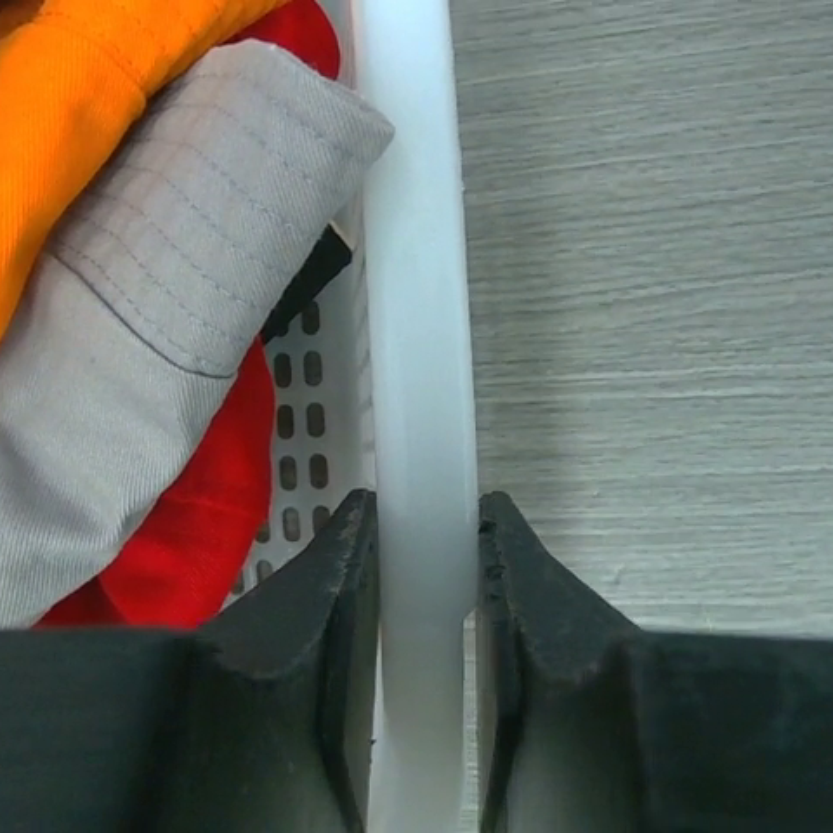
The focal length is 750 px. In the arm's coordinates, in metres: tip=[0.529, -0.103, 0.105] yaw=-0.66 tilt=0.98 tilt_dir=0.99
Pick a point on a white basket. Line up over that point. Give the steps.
White basket: pixel (373, 351)
Spot straight below the gripper: (419, 510)
Gap right in the picture ≈ -0.004 m
Gap up in the picture ≈ 0.027 m
Picture right, in the arm's axes = (cos(yaw), sin(yaw)) = (cos(-0.66), sin(-0.66)) = (0.790, -0.613)
Picture up, in the arm's axes = (-sin(yaw), cos(yaw)) = (0.613, 0.790)
Move = gap right × picture right + gap up × picture up = -0.004 × (0.790, -0.613) + 0.027 × (0.613, 0.790) = (0.013, 0.024) m
Goal = tip + move = (0.529, -0.103) + (0.013, 0.024) = (0.542, -0.079) m
Length of the move = √(0.013² + 0.024²) = 0.027 m
Lined up already (within 0.02 m)? 0.027 ≥ 0.02, so no
